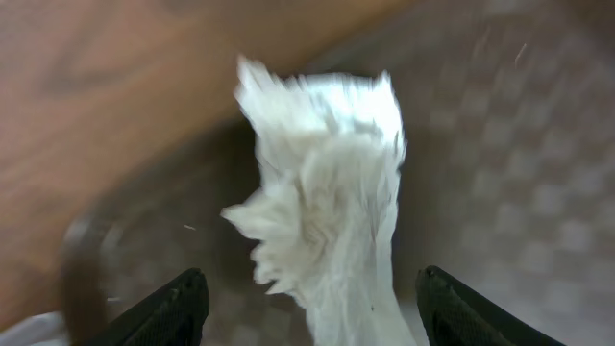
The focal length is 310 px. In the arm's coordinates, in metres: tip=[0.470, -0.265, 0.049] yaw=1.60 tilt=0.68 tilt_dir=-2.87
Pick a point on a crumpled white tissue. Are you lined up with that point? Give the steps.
Crumpled white tissue: at (327, 208)
Going straight down, the gripper lands at: (321, 273)
Error right in the image: about 0.003 m
Error up in the image: about 0.026 m
Image right, in the arm's axes = (cos(yaw), sin(yaw)) = (cos(1.60), sin(1.60)) = (-0.029, 1.000)
Image up, in the arm's axes = (-sin(yaw), cos(yaw)) = (-1.000, -0.029)
Move = error right * image right + error up * image up = 0.003 * (-0.029, 1.000) + 0.026 * (-1.000, -0.029) = (-0.026, 0.002) m
Goal = tip + move = (0.470, -0.265) + (-0.026, 0.002) = (0.444, -0.263) m
Distance to move = sqrt((-0.026)^2 + 0.002^2) = 0.026 m
Lined up (within 0.02 m)? 0.026 >= 0.02, so no
